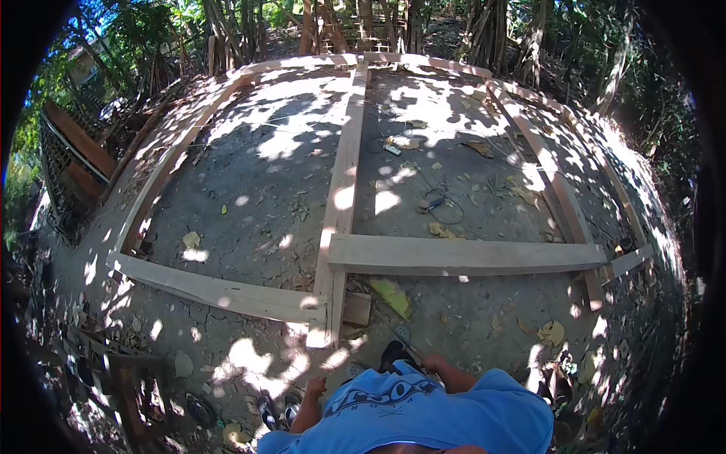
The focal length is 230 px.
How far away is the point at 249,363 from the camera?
121.6 cm

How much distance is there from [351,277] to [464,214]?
42.81 inches

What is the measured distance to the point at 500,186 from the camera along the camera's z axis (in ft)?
6.506

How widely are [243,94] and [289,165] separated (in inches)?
87.78

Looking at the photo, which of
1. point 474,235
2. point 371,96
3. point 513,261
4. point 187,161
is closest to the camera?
point 513,261

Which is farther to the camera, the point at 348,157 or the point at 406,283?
the point at 348,157

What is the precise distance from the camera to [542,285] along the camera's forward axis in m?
1.412

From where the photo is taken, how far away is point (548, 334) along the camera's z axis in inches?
45.10

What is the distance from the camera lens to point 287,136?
230.1cm

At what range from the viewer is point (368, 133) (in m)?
2.310

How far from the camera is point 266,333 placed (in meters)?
1.328

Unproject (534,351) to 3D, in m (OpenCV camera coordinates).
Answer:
(1.252, 0.903, 1.109)

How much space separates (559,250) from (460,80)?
3.521 meters

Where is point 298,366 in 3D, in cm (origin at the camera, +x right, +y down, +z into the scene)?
(-37.4, 88.8, 122.4)

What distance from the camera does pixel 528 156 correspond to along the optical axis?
7.570ft

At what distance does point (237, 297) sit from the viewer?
118.8 cm

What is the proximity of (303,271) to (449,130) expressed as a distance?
229.3 centimetres

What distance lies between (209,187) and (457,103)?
11.292 ft

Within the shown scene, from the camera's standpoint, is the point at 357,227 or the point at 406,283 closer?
the point at 406,283

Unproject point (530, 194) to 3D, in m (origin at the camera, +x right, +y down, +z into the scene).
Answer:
(1.813, -0.320, 1.932)

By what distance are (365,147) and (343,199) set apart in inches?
36.07

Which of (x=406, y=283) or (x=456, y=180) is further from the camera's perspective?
(x=456, y=180)

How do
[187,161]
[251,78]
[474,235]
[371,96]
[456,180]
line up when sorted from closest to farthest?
[474,235], [456,180], [187,161], [371,96], [251,78]
